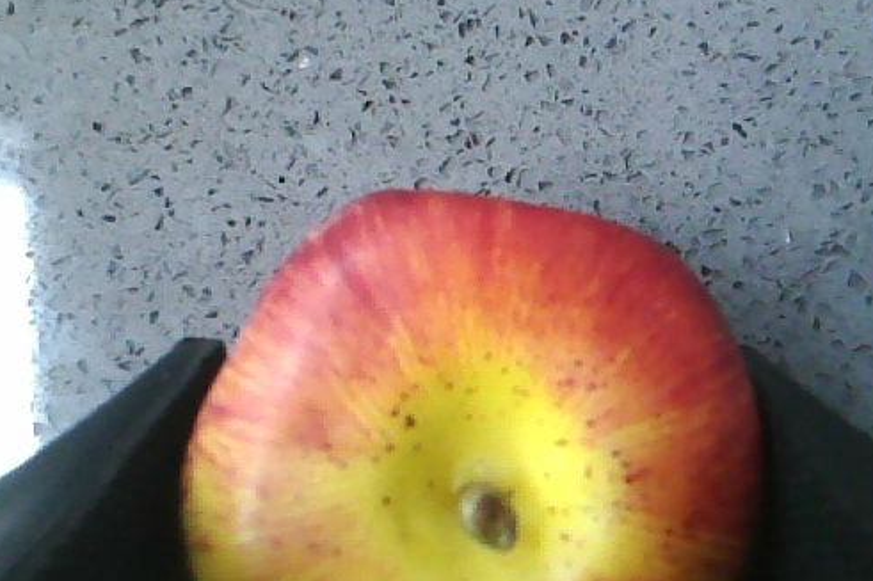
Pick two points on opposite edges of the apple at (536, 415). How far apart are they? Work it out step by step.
Real size ≈ 6.2 cm
Edges: (200, 415), (756, 415)
Size in pixels = 756 - 200 = 556 px
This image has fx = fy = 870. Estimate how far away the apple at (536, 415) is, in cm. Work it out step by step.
Distance from the camera = focal length · real size / size in pixels = 870 · 6.2 / 556 = 9.7 cm
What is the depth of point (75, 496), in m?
0.079
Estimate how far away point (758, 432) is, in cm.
9.9
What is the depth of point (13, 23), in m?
0.170
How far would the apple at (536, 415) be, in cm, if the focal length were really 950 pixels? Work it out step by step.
Distance from the camera = focal length · real size / size in pixels = 950 · 6.2 / 556 = 10.6 cm
